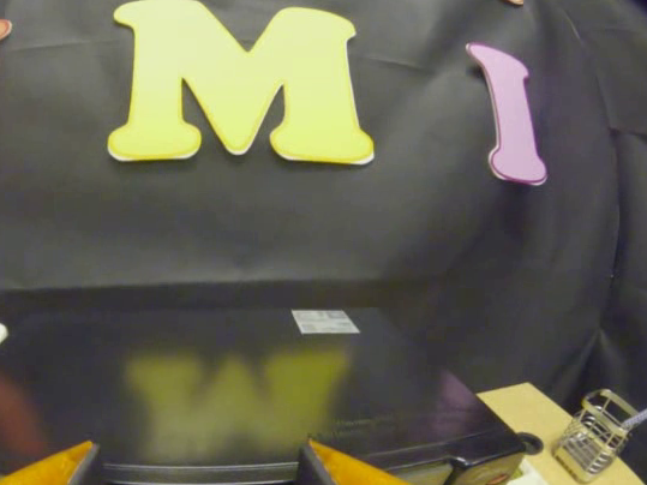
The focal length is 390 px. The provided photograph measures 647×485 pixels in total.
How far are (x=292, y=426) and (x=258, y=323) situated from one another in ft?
0.491

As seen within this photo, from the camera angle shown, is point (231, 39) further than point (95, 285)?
Yes

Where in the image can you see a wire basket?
(589, 441)

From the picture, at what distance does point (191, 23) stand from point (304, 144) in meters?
0.270

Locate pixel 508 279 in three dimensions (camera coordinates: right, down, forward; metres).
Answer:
(0.354, 0.059, 0.663)

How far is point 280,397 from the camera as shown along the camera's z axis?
0.646ft

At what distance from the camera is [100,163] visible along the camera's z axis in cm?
42.5

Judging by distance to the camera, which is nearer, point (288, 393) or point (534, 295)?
point (288, 393)

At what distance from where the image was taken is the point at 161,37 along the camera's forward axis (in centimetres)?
44.4

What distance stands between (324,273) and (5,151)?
478mm

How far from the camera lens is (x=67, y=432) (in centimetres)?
13.3

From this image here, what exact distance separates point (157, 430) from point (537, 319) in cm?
78.0

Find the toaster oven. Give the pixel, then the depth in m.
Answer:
(208,407), 0.179 m

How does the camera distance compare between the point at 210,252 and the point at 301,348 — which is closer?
the point at 301,348

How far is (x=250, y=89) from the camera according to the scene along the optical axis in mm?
494

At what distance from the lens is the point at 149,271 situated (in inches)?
17.85

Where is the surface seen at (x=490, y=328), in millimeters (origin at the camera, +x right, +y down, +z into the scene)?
(325, 163, 665)

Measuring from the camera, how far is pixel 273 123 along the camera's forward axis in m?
0.507

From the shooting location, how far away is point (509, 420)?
1.536 feet
